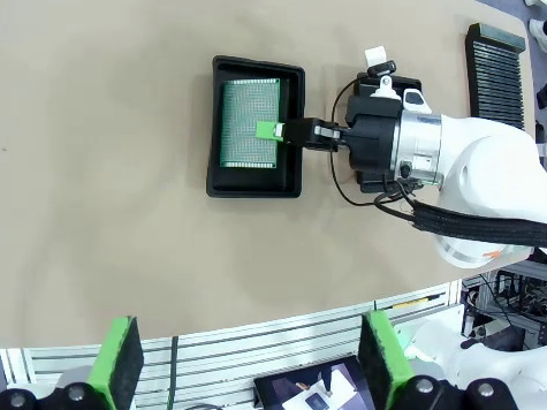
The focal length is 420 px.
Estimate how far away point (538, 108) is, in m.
2.24
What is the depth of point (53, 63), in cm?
48.4
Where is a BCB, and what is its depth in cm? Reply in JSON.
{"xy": [248, 120], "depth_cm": 58.5}
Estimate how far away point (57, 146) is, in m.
0.50
